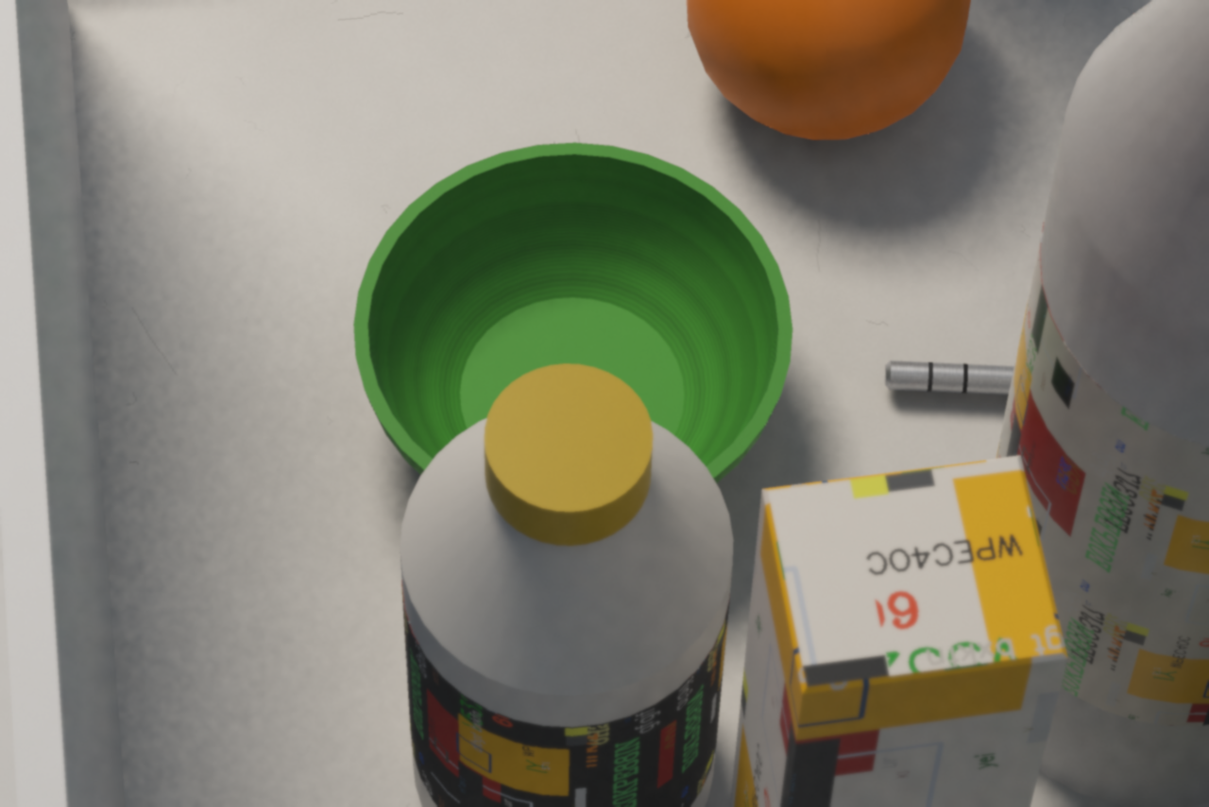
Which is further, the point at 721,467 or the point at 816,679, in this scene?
the point at 721,467

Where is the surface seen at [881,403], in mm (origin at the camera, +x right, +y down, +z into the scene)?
(60, 0, 900)

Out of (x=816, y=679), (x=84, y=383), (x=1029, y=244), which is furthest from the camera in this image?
(x=1029, y=244)

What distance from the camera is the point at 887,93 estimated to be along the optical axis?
89.9 centimetres

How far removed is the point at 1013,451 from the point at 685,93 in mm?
180

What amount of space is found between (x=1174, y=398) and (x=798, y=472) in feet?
0.608

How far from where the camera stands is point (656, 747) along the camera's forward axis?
79.3 centimetres

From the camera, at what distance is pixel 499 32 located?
3.103 ft

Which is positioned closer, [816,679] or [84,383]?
[816,679]

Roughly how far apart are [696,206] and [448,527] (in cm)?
15.2

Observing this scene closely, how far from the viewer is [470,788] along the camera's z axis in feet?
2.658

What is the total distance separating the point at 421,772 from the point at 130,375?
123mm

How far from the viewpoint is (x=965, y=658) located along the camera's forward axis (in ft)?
2.204

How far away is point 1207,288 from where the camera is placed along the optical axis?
68.9 cm

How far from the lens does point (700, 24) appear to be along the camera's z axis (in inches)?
35.67

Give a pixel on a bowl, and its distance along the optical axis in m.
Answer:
(573, 293), 0.907 m

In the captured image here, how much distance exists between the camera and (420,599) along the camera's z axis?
768mm

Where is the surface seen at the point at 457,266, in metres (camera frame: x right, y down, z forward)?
(-0.032, -0.030, 0.899)
